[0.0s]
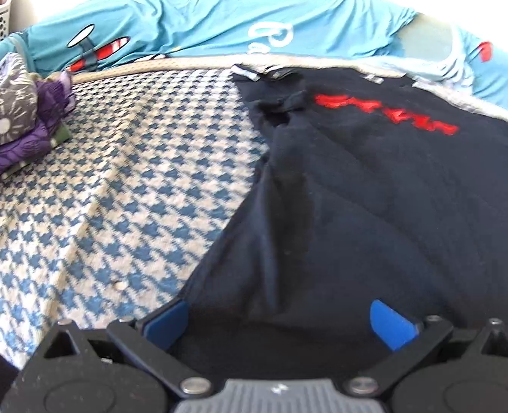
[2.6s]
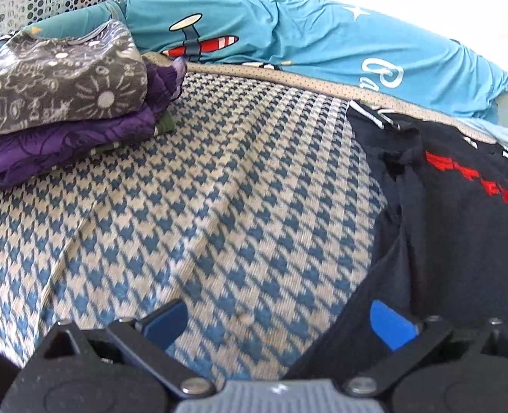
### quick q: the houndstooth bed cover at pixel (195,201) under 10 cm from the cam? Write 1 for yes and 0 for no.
0

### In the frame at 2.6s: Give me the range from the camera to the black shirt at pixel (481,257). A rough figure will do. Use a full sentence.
The black shirt at pixel (481,257) lies at roughly 21 cm from the camera.

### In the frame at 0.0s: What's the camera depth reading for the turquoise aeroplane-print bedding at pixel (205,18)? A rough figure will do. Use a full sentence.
The estimated depth of the turquoise aeroplane-print bedding at pixel (205,18) from the camera is 44 cm.

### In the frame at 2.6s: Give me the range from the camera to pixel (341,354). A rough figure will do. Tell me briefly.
The picture puts pixel (341,354) at a depth of 15 cm.

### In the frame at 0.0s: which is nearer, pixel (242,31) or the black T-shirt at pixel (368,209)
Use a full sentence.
Depth-wise, of pixel (242,31) and the black T-shirt at pixel (368,209), the nearer is the black T-shirt at pixel (368,209).

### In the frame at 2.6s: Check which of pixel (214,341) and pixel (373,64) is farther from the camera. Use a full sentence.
Checking pixel (214,341) against pixel (373,64), the farther from the camera turns out to be pixel (373,64).

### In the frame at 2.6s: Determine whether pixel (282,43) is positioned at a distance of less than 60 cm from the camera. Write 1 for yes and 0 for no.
1

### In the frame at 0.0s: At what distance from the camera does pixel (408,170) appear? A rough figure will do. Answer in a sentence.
The distance from the camera to pixel (408,170) comes out to 26 cm.

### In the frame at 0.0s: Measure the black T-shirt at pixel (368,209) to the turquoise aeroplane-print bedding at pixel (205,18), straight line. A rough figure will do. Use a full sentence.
A straight line from the black T-shirt at pixel (368,209) to the turquoise aeroplane-print bedding at pixel (205,18) would be 46 cm long.

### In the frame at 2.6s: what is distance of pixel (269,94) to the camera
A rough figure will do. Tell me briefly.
Pixel (269,94) appears at a camera distance of 43 cm.

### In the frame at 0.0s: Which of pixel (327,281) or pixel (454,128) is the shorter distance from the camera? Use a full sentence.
Pixel (327,281) and pixel (454,128) differ in depth, and the closer of them is pixel (327,281).

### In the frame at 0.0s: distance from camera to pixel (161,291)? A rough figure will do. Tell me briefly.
The z-distance from the camera to pixel (161,291) is 17 cm.

